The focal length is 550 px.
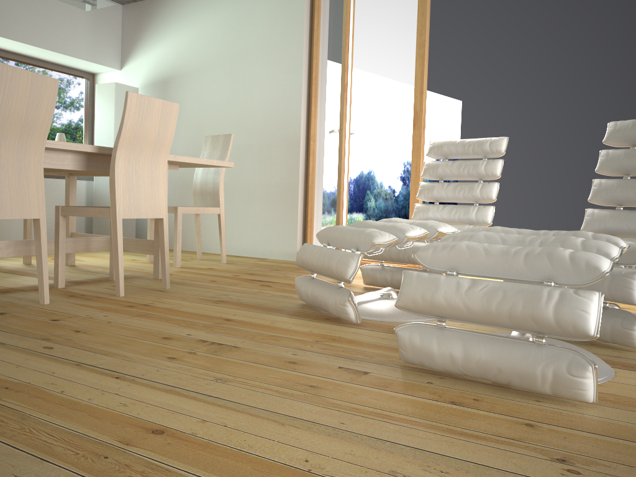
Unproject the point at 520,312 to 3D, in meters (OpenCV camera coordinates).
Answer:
(0.54, 0.24, 1.46)

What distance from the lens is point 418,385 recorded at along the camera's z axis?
5.07 feet

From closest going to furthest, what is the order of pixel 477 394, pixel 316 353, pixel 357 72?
pixel 477 394
pixel 316 353
pixel 357 72

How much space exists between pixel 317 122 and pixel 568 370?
3.39 m

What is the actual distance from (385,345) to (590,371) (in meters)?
0.74

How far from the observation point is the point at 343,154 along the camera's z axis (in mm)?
3813

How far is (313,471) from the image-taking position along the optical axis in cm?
103

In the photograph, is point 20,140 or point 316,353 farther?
point 20,140

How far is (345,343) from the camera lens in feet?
6.48

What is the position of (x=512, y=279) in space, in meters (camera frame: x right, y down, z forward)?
(0.56, 0.17, 1.59)

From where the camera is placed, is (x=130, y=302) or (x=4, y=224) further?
(x=4, y=224)

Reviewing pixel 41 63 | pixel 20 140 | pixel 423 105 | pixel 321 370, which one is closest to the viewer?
pixel 321 370

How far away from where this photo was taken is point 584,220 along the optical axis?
2.72 metres

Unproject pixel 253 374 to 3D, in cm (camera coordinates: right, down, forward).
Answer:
(-19, 44, 159)

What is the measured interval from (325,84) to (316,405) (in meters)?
3.29

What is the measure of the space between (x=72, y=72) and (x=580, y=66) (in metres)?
4.70

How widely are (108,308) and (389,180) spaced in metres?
24.4

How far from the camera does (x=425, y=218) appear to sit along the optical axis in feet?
12.1

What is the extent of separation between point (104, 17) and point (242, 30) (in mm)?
1583

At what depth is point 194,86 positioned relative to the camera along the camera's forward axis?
5.17 metres

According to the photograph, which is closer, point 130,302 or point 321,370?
point 321,370

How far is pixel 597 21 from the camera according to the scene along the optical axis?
143 inches

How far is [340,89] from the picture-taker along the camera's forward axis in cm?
387
